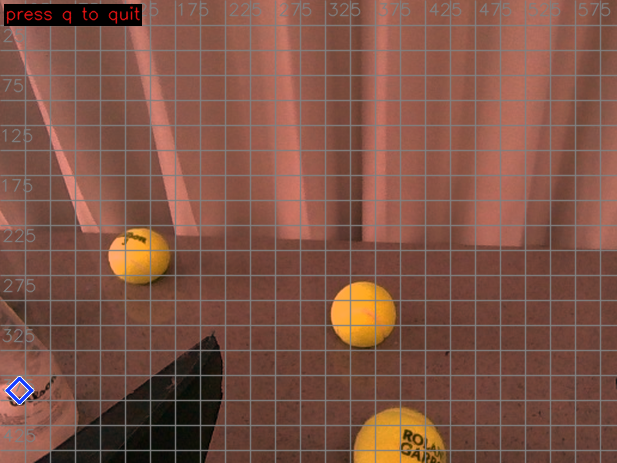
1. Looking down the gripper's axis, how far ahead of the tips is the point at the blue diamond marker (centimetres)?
Approx. 16.7 cm.
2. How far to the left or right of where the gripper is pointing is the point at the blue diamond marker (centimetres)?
Left 26.6 cm.
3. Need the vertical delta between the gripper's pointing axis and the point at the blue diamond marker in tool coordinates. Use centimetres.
Down 19.2 cm.
